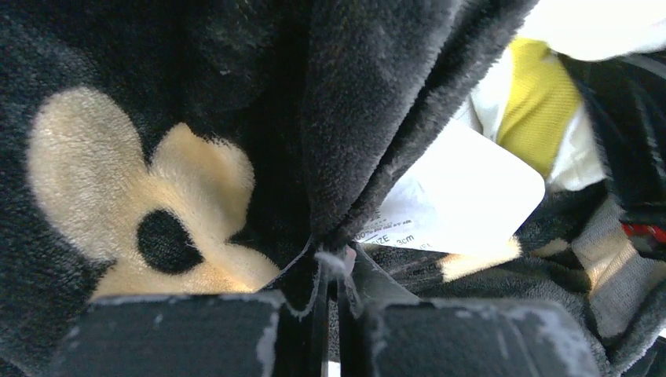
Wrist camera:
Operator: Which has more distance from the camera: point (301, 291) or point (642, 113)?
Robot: Point (642, 113).
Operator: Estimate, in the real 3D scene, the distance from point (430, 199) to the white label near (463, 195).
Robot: Roughly 0.6 inches.
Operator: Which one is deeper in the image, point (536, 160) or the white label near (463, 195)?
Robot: Point (536, 160).
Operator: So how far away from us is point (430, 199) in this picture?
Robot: Roughly 5.1 inches.
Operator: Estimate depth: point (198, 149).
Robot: Roughly 4.7 inches.
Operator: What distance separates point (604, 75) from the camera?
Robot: Roughly 5.2 inches.
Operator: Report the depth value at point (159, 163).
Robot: Roughly 4.5 inches.
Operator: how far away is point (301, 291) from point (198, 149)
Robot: Roughly 2.7 inches.
